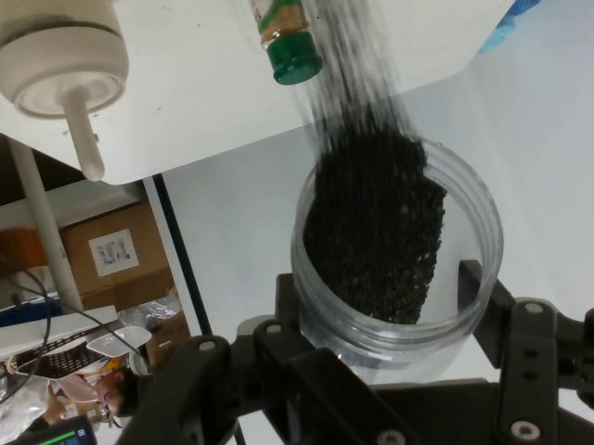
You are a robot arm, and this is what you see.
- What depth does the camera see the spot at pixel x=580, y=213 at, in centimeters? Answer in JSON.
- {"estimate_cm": 101.6}
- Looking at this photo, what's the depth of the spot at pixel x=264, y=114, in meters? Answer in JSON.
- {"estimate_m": 0.789}
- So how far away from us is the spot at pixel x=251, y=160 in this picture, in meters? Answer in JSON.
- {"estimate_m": 1.162}
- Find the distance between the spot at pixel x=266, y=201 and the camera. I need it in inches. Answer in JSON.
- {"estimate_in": 45.4}
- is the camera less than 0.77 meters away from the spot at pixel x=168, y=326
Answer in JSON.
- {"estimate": false}
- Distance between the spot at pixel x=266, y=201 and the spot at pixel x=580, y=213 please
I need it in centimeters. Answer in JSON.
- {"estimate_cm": 58.8}
